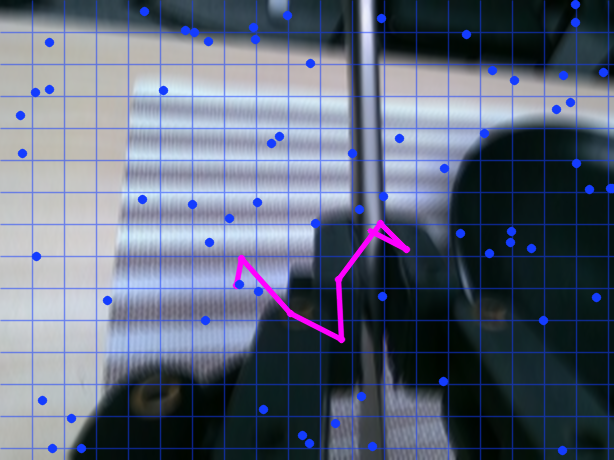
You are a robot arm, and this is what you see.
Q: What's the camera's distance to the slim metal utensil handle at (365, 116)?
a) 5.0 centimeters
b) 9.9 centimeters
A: b)
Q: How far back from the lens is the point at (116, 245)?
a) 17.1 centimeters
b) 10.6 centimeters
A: a)
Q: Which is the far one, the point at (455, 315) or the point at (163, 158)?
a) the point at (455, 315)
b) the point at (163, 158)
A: b)
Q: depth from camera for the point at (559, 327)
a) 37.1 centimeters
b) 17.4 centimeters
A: b)
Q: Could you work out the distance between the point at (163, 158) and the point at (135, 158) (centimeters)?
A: 1.2 centimeters.
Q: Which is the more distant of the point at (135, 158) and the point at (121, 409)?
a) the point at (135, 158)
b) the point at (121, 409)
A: a)
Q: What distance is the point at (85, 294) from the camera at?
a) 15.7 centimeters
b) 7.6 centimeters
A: a)
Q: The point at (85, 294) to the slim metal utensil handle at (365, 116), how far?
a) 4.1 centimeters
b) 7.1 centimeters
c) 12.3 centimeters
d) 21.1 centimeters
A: c)
